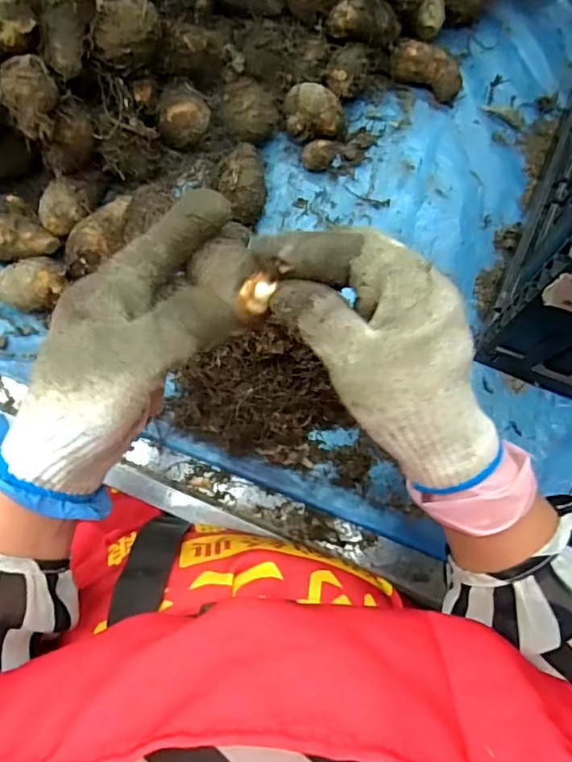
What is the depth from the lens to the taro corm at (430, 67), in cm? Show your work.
Opposite edges: (391, 53), (461, 87)
Actual size across the line of sight ≈ 6.8 cm
Size in the image = √((461 − 391)² + (87 − 53)²) = 78 px
Focal length ≈ 540 px
Depth = focal length × actual size ÷ size in the image = 540 × 6.8 ÷ 78 = 47.1 cm
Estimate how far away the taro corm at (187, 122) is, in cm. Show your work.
Opposite edges: (181, 87), (181, 149)
Actual size across the line of sight ≈ 5.2 cm
Size in the image = 149 − 87 = 62 px
Depth = focal length × actual size ÷ size in the image = 540 × 5.2 ÷ 62 = 45.3 cm
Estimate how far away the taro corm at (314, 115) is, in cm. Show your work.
Opposite edges: (283, 111), (343, 111)
Actual size across the line of sight ≈ 5.2 cm
Size in the image = 343 − 283 = 60 px
Depth = focal length × actual size ÷ size in the image = 540 × 5.2 ÷ 60 = 46.8 cm
